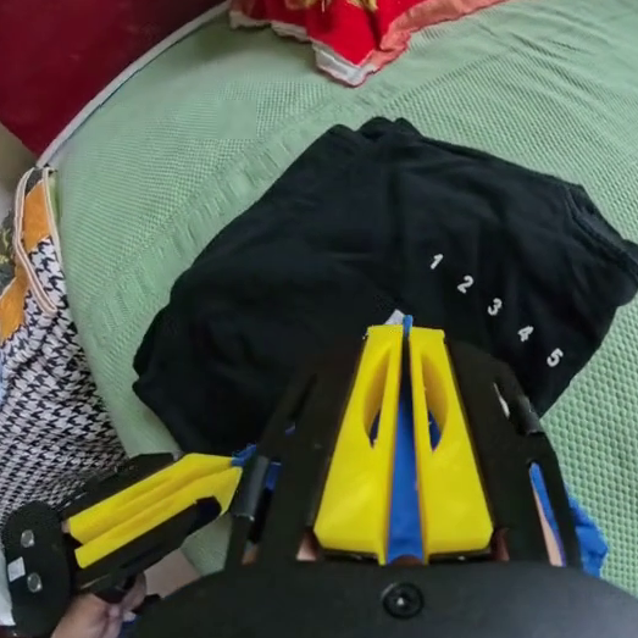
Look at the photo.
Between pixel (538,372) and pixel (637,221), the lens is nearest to pixel (538,372).
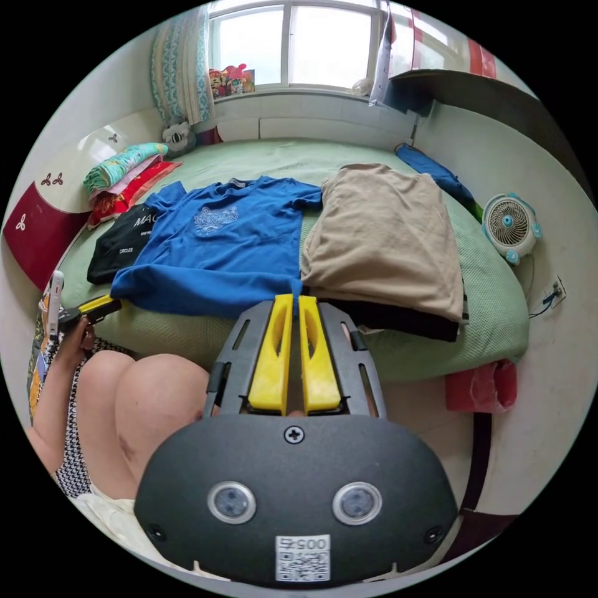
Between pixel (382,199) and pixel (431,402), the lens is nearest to pixel (382,199).
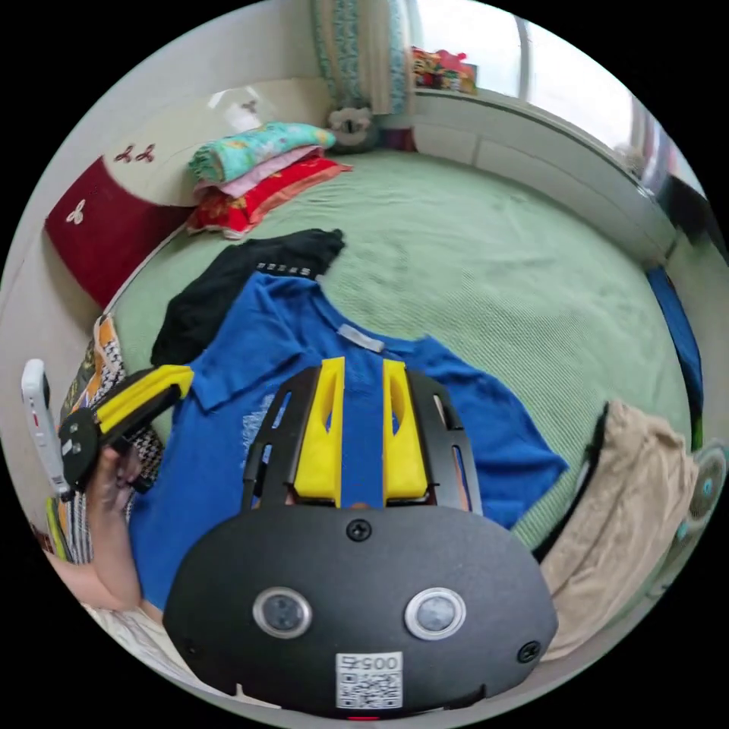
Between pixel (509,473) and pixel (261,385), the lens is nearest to pixel (509,473).
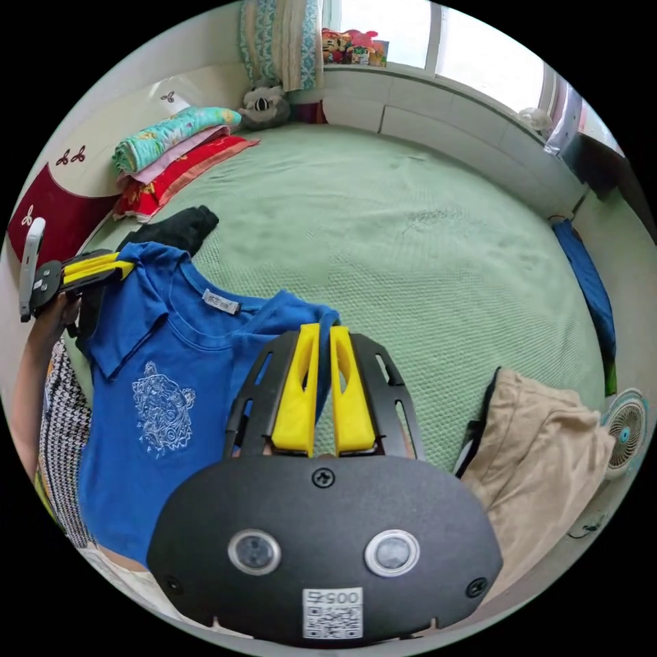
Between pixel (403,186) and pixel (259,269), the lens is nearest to pixel (259,269).
